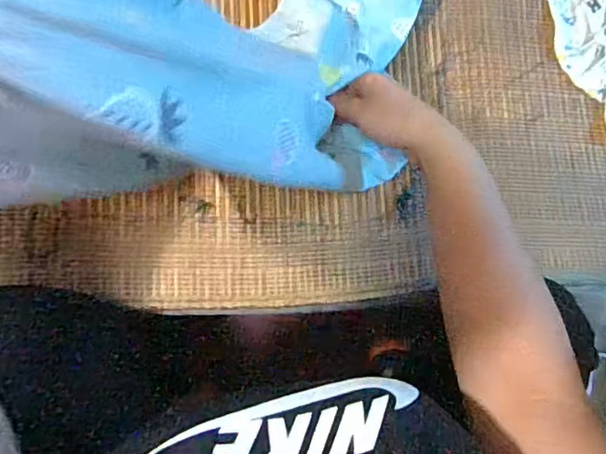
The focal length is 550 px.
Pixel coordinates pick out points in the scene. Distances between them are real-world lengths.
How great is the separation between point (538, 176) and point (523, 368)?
0.244 m

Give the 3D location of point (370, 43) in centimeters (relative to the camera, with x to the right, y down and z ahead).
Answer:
(6.3, -16.8, 48.8)

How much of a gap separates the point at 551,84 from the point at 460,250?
263mm

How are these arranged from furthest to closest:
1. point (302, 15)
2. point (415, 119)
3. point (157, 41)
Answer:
point (302, 15), point (415, 119), point (157, 41)

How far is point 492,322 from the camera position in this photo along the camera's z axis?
377mm

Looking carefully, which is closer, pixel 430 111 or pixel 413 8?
pixel 430 111

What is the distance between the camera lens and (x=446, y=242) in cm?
40.0

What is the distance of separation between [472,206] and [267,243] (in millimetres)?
209

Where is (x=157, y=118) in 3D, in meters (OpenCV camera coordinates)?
(-0.052, -0.041, 0.219)

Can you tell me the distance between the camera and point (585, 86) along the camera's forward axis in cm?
53.1

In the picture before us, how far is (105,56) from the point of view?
193mm

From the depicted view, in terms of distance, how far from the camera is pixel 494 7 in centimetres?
54.4

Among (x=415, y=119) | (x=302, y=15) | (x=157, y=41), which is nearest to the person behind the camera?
(x=157, y=41)

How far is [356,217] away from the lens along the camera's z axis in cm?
52.7

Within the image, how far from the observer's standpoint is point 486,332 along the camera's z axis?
0.381 m

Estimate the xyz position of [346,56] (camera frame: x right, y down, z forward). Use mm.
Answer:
(38, -143, 452)

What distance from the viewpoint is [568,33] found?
533 mm

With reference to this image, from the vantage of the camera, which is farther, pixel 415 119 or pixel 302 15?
pixel 302 15

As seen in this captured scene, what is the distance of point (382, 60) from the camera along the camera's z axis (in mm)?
491

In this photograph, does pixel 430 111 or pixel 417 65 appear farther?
pixel 417 65

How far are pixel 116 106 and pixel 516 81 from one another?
1.491 feet

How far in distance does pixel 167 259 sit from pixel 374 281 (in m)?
0.186

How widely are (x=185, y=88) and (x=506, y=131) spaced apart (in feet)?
1.289
